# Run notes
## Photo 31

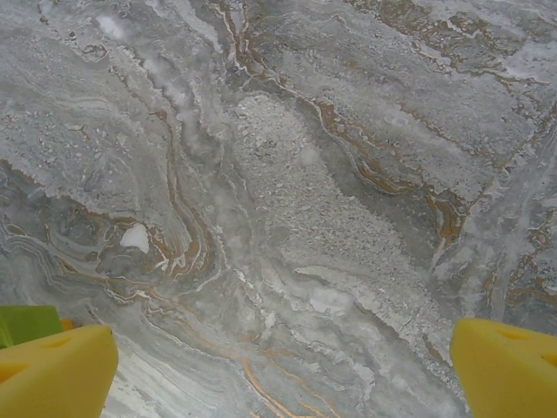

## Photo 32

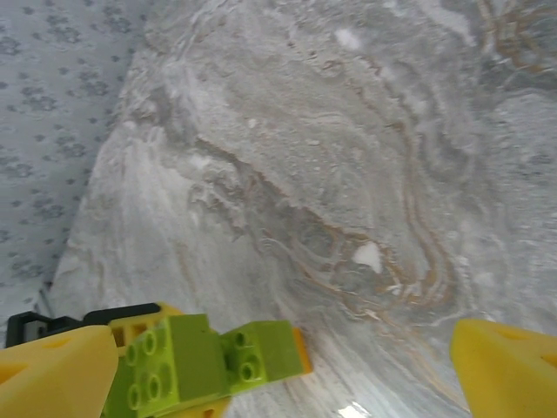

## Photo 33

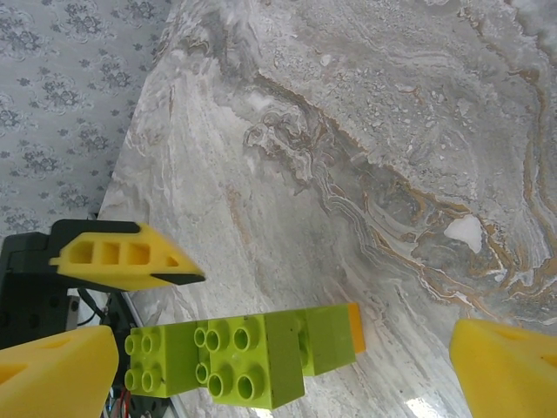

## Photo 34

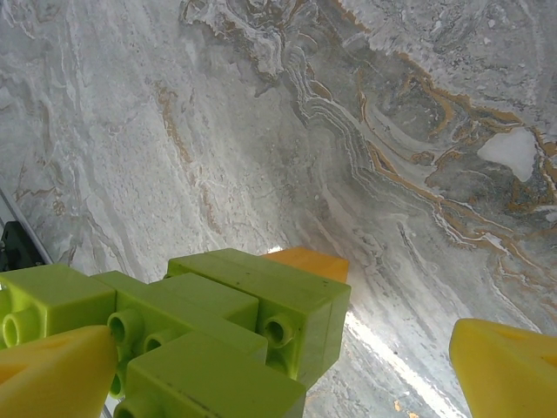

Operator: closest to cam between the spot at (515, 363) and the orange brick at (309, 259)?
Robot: the spot at (515, 363)
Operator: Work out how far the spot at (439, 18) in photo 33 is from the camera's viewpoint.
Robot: 22.1 cm
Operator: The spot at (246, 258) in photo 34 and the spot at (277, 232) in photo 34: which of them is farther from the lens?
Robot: the spot at (277, 232) in photo 34
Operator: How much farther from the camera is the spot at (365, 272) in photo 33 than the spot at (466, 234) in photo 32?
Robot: 4.1 cm
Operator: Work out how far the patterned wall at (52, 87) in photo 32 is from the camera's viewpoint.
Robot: 53.1 cm
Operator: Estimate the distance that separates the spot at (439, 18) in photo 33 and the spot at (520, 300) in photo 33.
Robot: 18.0 cm
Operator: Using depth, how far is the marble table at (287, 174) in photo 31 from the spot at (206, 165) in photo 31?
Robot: 5.6 cm
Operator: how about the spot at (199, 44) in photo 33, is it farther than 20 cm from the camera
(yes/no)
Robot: yes
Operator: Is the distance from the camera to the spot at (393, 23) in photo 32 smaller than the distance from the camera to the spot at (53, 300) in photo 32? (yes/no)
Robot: yes
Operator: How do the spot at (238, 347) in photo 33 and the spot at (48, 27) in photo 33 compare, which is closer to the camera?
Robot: the spot at (238, 347) in photo 33
